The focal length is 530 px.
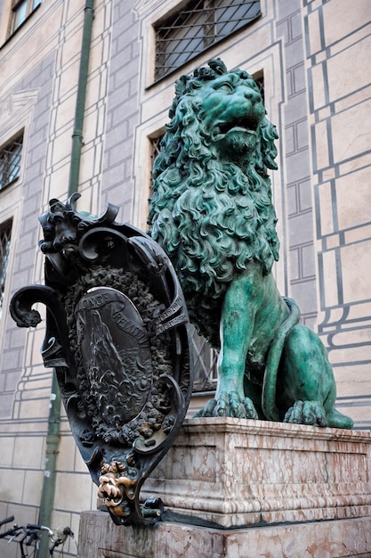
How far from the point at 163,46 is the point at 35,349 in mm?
3975

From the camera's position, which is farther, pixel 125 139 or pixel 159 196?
pixel 125 139

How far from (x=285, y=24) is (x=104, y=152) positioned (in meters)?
2.66

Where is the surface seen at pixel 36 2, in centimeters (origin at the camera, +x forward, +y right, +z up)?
(921, -258, 478)

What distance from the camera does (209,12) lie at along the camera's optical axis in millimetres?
5910

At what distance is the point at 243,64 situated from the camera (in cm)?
504

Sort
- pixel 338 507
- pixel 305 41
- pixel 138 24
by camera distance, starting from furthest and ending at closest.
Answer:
pixel 138 24 → pixel 305 41 → pixel 338 507

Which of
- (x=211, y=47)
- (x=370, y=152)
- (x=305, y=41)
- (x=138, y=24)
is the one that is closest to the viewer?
(x=370, y=152)

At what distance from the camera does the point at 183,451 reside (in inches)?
64.9

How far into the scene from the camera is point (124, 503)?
151cm

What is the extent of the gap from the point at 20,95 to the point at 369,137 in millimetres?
6600

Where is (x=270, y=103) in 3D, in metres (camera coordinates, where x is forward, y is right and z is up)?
(4.60, 0.73, 1.51)

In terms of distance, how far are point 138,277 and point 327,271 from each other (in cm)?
237

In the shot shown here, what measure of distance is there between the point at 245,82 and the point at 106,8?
20.2 feet

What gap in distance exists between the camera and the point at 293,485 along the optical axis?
5.71 feet

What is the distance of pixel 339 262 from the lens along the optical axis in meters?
3.71

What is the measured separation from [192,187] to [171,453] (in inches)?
36.7

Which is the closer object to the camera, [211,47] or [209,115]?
[209,115]

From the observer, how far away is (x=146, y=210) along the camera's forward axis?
569 cm

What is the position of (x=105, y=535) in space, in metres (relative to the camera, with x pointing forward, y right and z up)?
(1.70, -0.26, -0.82)

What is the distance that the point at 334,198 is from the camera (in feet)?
12.7

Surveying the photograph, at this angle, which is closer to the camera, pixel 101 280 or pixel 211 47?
pixel 101 280

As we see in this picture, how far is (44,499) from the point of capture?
5.50m
